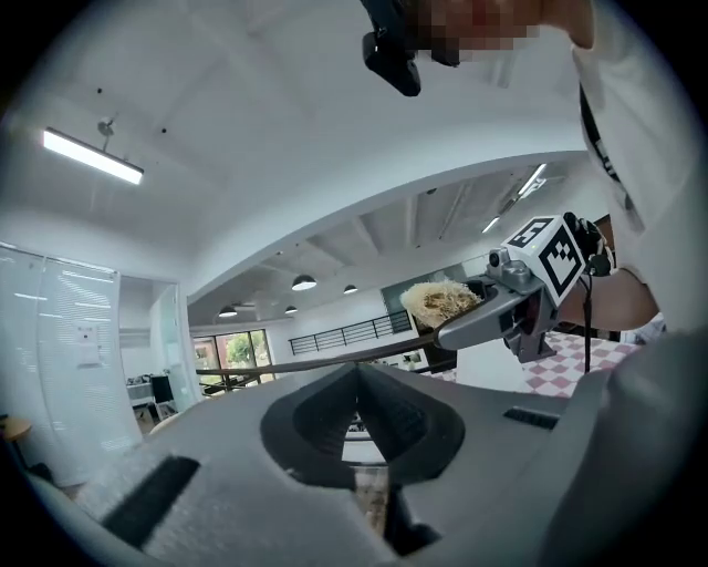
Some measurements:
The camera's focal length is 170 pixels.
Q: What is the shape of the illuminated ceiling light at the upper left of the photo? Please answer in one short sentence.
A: The light is a long, narrow rectangle.
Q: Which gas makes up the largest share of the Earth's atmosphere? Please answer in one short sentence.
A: Nitrogen makes up the largest share of the Earth's atmosphere.
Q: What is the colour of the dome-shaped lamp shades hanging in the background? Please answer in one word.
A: Black
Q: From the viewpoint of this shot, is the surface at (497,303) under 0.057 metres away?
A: no
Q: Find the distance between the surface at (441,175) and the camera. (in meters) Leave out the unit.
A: 1.18
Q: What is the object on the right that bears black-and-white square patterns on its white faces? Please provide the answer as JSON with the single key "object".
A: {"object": "fiducial marker cube"}
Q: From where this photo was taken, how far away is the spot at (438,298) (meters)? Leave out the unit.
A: 0.17
